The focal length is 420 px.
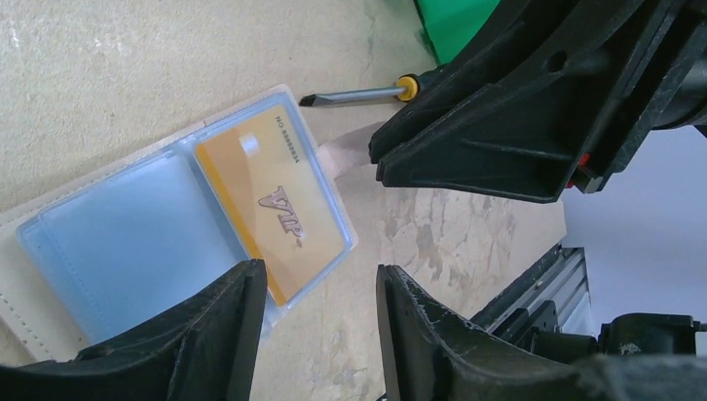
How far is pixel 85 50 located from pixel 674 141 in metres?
0.687

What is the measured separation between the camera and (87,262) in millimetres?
139

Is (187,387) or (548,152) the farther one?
(548,152)

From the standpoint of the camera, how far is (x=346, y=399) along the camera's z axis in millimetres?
248

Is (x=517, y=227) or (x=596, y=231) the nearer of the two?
(x=517, y=227)

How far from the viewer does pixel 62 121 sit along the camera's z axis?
0.148m

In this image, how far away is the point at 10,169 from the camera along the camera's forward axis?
13.5cm

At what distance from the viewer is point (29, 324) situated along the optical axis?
134mm

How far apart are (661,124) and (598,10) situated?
0.077 metres

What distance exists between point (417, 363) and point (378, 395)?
21.7cm

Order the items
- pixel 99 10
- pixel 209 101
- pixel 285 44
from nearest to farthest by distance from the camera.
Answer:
pixel 99 10 < pixel 209 101 < pixel 285 44

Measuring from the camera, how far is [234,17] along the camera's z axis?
0.684 ft

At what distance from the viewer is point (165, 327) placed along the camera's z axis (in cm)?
8.5

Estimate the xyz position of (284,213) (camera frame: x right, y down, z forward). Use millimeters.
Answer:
(-34, 6, 205)

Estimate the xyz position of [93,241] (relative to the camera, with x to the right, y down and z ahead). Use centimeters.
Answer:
(-8.9, 1.4, 14.0)

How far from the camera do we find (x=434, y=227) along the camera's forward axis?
34.2 centimetres

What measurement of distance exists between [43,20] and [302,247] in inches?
5.47

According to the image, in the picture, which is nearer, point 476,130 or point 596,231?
point 476,130

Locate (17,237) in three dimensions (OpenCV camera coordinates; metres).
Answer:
(-0.110, 0.012, 0.133)

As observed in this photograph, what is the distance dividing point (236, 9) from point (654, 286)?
2.282 ft

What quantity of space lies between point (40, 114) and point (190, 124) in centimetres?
5.7

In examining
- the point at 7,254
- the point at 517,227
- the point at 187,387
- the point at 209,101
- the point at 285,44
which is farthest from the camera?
the point at 517,227

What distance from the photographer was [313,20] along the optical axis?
0.830 feet
